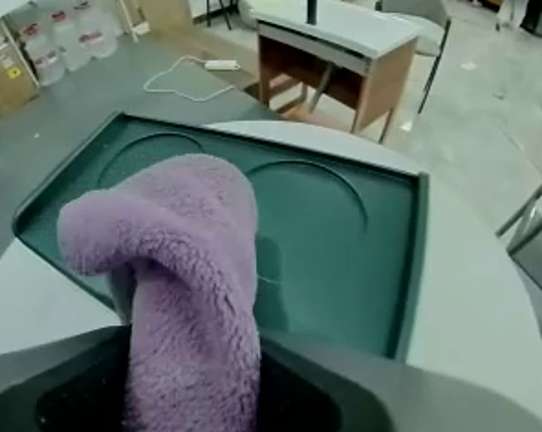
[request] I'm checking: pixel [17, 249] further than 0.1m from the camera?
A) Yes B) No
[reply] A) Yes
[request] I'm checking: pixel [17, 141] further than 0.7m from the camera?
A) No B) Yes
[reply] B) Yes
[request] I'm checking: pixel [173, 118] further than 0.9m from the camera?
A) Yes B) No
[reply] A) Yes
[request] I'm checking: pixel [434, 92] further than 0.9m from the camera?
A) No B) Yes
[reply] B) Yes
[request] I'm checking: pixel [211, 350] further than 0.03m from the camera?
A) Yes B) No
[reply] A) Yes
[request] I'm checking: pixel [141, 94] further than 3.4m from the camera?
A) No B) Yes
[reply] A) No
